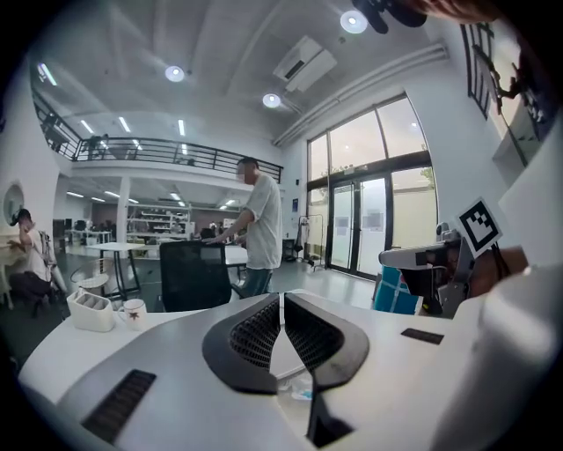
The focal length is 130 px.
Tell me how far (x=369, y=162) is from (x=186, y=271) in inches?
152.00

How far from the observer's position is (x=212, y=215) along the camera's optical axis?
19.513ft

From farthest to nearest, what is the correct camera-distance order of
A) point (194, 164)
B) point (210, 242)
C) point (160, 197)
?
point (160, 197), point (194, 164), point (210, 242)

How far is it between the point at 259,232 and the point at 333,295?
1.977 m

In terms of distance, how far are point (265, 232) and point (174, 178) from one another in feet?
13.251

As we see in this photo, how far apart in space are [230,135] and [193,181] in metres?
2.320

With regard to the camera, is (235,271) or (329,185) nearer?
(235,271)

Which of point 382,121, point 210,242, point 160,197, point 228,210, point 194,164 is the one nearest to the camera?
point 210,242

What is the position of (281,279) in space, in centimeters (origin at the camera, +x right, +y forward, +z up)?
(4.6, 286.2, -119.2)

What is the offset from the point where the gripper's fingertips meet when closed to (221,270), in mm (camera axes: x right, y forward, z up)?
(-453, 824, -282)

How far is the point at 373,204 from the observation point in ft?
8.862

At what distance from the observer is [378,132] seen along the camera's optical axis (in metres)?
2.407

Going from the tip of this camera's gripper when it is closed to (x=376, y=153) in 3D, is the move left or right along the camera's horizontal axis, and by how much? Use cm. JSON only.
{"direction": "right", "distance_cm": 229.1}

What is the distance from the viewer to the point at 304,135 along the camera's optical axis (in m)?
4.231

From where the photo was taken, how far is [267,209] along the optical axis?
105.0cm

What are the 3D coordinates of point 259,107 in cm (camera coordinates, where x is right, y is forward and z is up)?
(-79.7, 403.4, 459.0)

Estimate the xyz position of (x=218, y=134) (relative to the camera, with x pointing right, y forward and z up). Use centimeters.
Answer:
(-225.2, 404.9, 340.2)

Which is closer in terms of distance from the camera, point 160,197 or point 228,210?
point 160,197

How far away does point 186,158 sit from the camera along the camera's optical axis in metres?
3.567

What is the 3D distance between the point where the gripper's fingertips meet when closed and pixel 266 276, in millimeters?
1047

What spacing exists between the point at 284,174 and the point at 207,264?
16.234 feet

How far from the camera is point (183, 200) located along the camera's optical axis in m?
4.856

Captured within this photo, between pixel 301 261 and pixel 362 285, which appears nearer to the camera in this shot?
pixel 362 285

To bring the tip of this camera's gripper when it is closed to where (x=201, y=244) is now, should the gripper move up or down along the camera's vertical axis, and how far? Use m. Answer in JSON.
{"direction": "down", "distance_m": 0.079}

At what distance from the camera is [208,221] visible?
19.207ft

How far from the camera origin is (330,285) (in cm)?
254.4

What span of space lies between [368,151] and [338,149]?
0.962 metres
